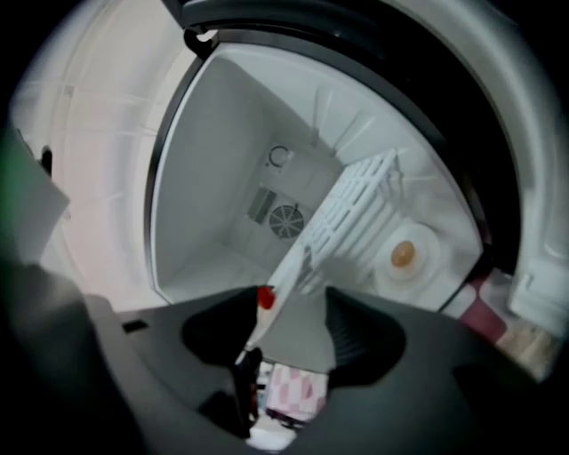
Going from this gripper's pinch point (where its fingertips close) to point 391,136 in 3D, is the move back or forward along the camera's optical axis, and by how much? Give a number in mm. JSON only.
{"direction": "back", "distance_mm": 19}

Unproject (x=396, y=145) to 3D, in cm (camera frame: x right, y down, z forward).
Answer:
(10.1, -7.2, 9.2)

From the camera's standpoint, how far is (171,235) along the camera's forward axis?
166 millimetres

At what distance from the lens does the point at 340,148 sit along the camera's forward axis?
186mm

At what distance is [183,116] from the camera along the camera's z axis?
91 millimetres

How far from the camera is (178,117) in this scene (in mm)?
88

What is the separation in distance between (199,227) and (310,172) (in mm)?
254

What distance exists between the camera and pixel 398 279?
0.208m

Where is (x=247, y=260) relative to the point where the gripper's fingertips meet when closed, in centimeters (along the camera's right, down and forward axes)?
(-10.5, 5.5, 26.4)

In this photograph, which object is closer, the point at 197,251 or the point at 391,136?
the point at 391,136

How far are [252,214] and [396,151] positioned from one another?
0.302 m

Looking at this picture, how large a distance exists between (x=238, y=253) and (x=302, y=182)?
26.2 cm

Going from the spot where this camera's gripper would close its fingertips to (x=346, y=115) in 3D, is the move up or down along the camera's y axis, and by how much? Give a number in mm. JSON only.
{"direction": "up", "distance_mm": 155}

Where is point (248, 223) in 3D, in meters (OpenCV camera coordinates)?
(-0.098, 0.000, 0.338)

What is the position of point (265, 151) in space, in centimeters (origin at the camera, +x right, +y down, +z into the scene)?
(-4.7, -16.0, 27.6)

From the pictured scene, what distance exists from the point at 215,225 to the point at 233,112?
8.90 inches

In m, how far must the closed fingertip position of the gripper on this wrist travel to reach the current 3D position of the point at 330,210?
0.137

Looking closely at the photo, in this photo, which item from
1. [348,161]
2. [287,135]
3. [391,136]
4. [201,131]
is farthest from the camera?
[287,135]

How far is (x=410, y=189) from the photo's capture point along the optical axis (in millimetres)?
145

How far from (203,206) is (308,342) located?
1.185ft

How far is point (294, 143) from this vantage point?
26.4 centimetres

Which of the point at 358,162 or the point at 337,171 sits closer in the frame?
the point at 358,162

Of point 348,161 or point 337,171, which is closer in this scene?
point 348,161

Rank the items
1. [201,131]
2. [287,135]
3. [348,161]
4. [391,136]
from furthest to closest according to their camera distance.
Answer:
[287,135], [348,161], [201,131], [391,136]

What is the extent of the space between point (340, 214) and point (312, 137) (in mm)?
145

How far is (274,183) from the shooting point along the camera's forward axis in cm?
29.9

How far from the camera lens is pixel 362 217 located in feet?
0.976
